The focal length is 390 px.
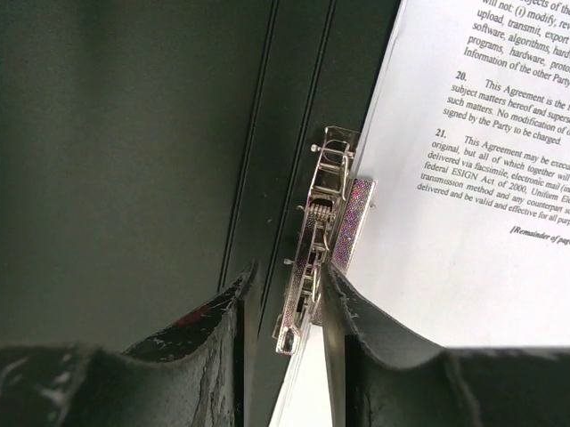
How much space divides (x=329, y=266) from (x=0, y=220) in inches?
5.29

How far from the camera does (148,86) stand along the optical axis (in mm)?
143

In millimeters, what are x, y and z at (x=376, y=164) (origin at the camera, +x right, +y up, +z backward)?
(37, 20, -153)

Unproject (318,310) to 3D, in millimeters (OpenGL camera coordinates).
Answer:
(15, -43, -172)

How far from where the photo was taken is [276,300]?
0.568ft

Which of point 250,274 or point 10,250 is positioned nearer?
point 250,274

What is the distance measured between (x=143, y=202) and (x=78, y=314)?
0.207ft

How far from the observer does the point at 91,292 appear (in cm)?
17.1

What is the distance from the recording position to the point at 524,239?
0.542 ft

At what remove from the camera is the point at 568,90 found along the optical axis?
0.146m

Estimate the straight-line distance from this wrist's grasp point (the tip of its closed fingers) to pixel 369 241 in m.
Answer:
0.039

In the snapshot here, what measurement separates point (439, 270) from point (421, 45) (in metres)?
0.095

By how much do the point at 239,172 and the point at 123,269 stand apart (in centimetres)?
6.7

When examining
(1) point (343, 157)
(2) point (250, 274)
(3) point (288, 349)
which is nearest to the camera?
(2) point (250, 274)

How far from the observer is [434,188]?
0.516ft

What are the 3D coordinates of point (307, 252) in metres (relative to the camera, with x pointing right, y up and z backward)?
(0.010, -0.017, -0.165)

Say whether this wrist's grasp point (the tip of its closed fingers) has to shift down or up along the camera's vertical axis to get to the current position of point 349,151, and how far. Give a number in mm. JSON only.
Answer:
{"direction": "up", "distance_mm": 46}

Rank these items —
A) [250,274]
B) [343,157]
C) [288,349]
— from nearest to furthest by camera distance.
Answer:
[250,274]
[343,157]
[288,349]

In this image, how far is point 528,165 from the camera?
0.154 meters

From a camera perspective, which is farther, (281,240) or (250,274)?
(281,240)

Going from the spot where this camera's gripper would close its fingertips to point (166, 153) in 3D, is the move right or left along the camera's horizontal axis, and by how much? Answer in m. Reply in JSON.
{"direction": "left", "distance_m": 0.048}

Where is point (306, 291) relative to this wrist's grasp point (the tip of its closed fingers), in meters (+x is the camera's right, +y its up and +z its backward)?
(0.008, -0.013, -0.021)

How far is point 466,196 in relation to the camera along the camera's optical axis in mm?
159

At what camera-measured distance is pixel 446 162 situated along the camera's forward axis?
154 millimetres

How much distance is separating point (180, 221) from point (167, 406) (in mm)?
114

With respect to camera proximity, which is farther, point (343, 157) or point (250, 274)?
point (343, 157)

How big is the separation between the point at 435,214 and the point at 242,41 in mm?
103
